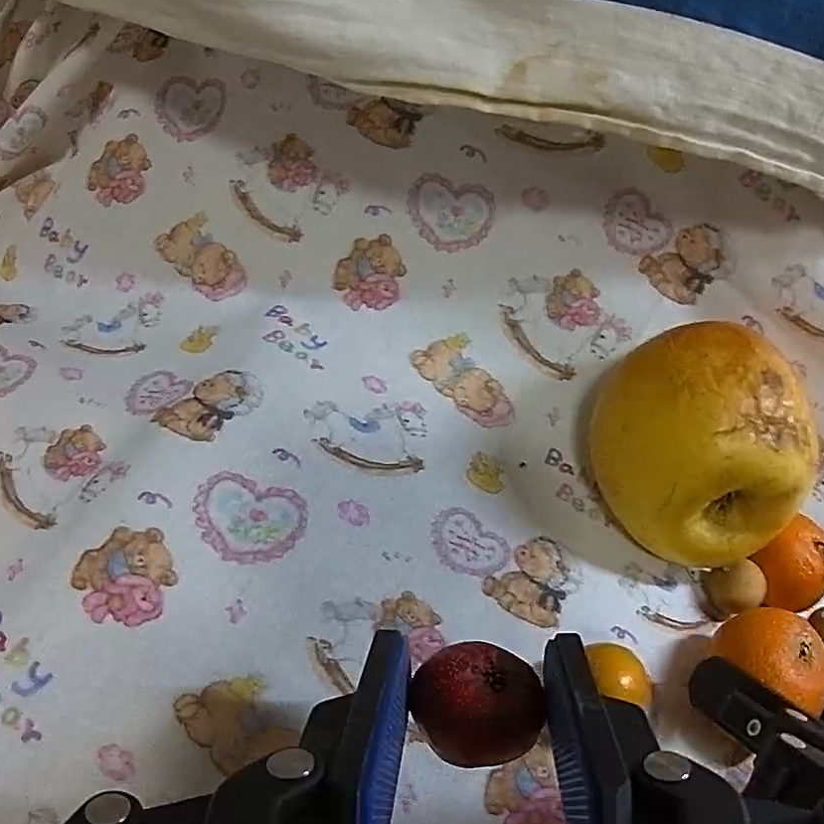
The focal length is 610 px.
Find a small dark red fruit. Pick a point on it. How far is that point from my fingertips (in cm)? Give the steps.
Where the fingertips would meet: pixel (468, 650), depth: about 13.1 cm
Small dark red fruit: pixel (475, 696), depth: about 10.9 cm
Forward = object depth - fingertip depth = 10.9 - 13.1 = -2.2 cm
Right of the fingertips: about 0.1 cm
Down from the fingertips: about 0.3 cm
Distance = sqrt(forward^2 + right^2 + down^2) = sqrt((-2.2)^2 + 0.1^2 + 0.3^2) = 2.2 cm
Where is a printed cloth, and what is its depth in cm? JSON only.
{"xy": [205, 368], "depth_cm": 21.7}
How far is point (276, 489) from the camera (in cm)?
19.2
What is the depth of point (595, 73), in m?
0.143
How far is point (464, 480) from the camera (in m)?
0.226
